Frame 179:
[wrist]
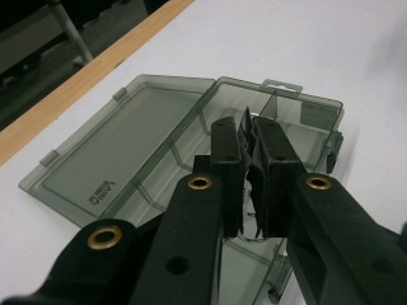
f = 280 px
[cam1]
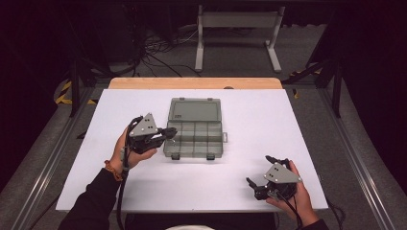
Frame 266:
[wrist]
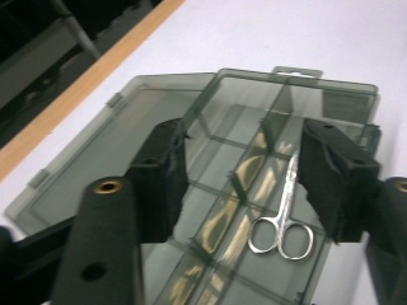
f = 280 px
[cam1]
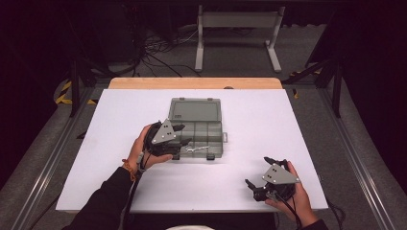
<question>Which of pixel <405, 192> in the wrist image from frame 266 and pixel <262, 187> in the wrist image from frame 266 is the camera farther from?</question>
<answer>pixel <262, 187> in the wrist image from frame 266</answer>
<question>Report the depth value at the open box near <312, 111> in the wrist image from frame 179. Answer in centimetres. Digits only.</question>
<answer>25.9</answer>
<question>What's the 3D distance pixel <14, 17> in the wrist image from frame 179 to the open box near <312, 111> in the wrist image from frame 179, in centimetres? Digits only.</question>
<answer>183.3</answer>
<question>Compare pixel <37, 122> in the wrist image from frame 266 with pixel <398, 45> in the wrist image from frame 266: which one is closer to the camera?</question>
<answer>pixel <398, 45> in the wrist image from frame 266</answer>
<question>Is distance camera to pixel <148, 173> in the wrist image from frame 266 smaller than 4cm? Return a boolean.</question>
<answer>False</answer>
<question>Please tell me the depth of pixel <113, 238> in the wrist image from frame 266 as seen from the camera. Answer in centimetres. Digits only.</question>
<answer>6.1</answer>
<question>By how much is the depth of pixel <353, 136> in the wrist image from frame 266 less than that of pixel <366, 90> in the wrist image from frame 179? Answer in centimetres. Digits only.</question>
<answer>9.0</answer>
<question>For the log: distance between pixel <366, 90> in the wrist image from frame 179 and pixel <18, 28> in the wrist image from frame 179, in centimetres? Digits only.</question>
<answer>178.7</answer>
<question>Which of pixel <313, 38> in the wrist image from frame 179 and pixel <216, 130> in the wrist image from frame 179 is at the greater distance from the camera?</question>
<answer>pixel <313, 38> in the wrist image from frame 179</answer>
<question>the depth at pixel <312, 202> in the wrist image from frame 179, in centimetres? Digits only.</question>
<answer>6.7</answer>
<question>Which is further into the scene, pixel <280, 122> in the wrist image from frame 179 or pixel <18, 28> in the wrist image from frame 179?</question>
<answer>pixel <18, 28> in the wrist image from frame 179</answer>
